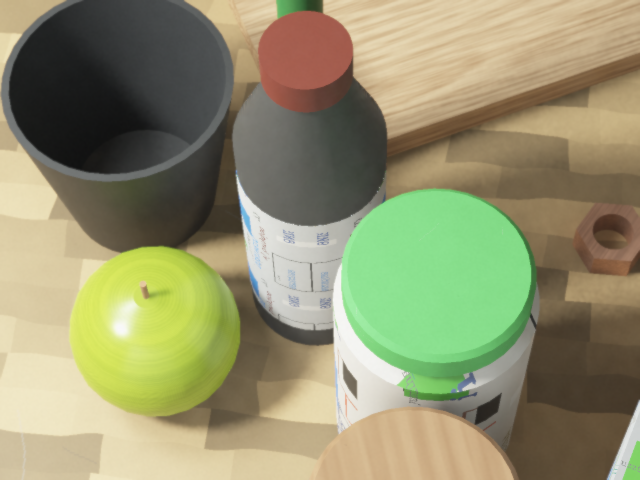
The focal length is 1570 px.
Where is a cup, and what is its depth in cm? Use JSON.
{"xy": [124, 115], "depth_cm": 66.4}
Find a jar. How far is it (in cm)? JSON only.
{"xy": [435, 311], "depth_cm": 49.1}
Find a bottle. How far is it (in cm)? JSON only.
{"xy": [305, 171], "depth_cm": 51.8}
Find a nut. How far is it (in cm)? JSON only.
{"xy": [600, 254], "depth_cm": 62.9}
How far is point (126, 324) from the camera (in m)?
0.569
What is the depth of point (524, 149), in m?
0.669
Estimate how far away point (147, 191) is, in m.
0.584
